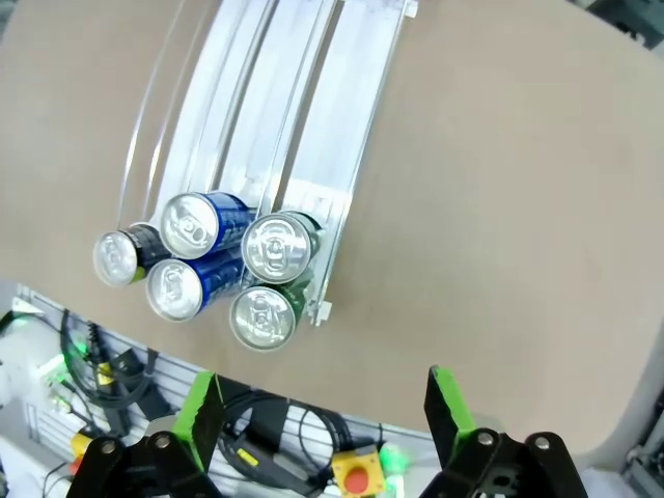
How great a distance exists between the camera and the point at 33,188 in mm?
434

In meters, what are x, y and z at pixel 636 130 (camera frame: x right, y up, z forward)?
(0.399, 0.168, 0.360)

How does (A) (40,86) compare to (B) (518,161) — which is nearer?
(B) (518,161)

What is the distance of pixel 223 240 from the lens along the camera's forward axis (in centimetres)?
29.5

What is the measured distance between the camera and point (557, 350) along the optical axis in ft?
1.339

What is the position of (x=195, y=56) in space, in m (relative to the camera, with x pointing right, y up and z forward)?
(-0.165, 0.243, 0.392)

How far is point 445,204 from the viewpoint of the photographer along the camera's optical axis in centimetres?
39.5

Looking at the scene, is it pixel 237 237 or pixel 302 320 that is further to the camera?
pixel 302 320

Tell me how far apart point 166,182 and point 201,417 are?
364mm

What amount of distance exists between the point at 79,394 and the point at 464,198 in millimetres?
747

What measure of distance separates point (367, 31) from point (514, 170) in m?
0.226

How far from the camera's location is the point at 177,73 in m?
0.396

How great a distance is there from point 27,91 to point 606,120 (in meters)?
0.834

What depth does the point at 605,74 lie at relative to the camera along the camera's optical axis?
35.4 cm

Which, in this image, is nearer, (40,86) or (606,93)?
(606,93)

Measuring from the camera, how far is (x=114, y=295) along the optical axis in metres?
0.443

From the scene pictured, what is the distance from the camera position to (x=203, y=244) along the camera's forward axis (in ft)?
0.904

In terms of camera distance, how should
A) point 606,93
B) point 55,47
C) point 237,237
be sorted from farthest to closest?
point 55,47 → point 606,93 → point 237,237

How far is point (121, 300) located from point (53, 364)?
32.9cm

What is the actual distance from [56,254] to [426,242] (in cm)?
50.2

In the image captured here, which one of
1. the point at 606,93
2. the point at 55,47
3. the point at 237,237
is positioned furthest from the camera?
the point at 55,47

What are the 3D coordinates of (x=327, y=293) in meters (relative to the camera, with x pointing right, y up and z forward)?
(-0.006, -0.039, 0.419)

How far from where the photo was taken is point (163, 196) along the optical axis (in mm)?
412
